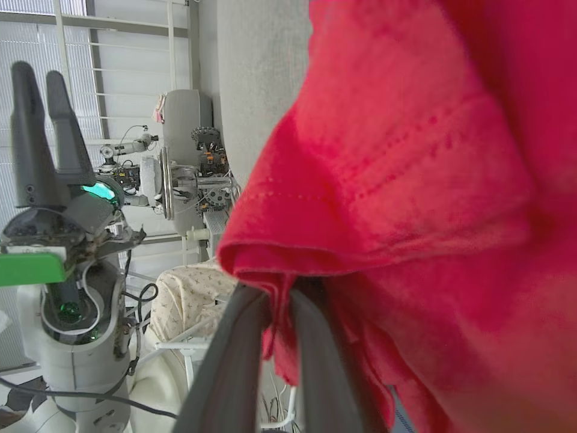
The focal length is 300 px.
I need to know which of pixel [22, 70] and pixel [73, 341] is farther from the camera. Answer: Pixel [73, 341]
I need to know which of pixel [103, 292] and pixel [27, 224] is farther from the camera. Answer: Pixel [103, 292]
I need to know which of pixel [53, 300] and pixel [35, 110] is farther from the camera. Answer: Pixel [53, 300]
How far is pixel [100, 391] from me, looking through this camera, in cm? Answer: Approx. 26.6 centimeters
